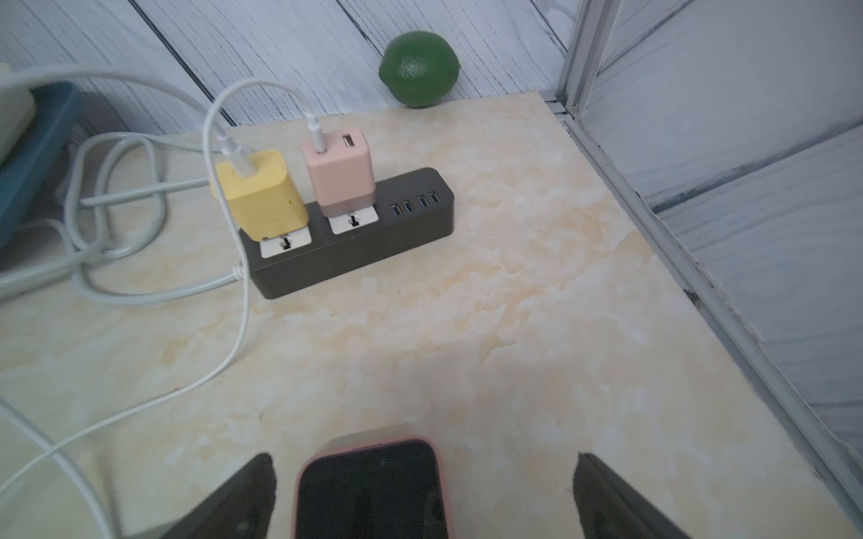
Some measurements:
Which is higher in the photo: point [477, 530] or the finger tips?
The finger tips are higher in the photo.

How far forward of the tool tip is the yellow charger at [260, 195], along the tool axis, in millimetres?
106 millimetres or so.

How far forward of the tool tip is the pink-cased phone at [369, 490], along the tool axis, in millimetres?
26 millimetres or so.

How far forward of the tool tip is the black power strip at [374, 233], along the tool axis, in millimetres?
138 millimetres or so.

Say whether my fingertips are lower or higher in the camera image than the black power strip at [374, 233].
The fingertips are lower in the camera image.

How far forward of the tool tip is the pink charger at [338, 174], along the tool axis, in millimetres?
132 millimetres or so.

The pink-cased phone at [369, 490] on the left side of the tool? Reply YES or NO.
YES.

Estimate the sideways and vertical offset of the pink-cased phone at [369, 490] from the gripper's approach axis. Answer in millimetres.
Move the gripper 28 millimetres left and 60 millimetres down.

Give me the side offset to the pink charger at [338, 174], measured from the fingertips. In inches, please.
Something like 2.2 inches left.

